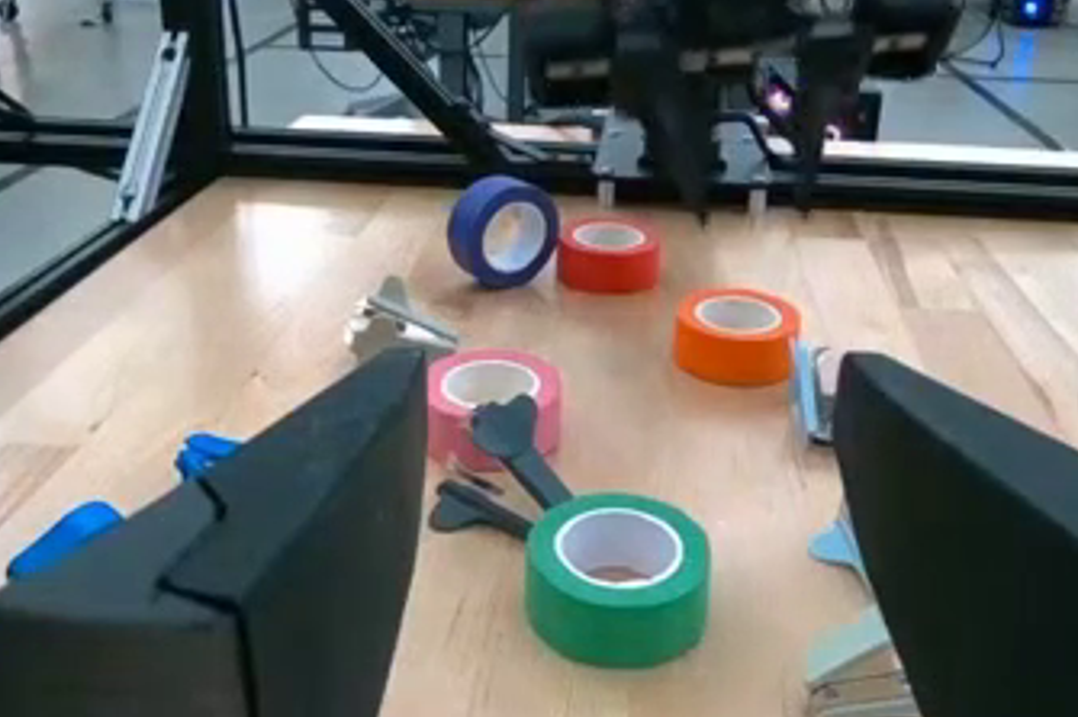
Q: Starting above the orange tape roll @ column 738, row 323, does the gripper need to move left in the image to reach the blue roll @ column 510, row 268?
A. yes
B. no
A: A
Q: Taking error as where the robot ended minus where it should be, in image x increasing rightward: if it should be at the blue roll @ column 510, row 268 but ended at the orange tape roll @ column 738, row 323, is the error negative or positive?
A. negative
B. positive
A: B
